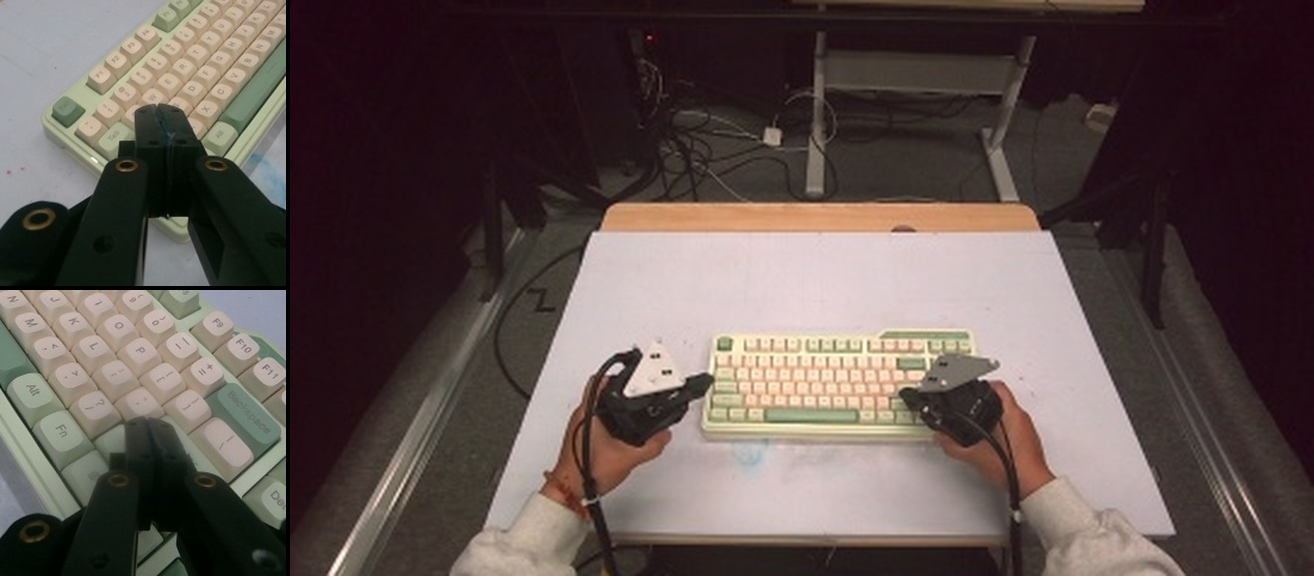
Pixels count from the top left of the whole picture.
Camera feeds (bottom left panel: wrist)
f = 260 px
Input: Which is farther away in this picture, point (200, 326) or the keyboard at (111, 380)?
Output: point (200, 326)
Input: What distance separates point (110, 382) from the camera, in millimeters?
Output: 120 mm
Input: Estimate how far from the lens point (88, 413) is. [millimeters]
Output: 110 mm
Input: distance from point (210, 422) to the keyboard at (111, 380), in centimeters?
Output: 5.0 cm
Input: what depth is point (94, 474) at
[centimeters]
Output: 10.0 cm
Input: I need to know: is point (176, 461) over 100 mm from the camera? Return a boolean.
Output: false
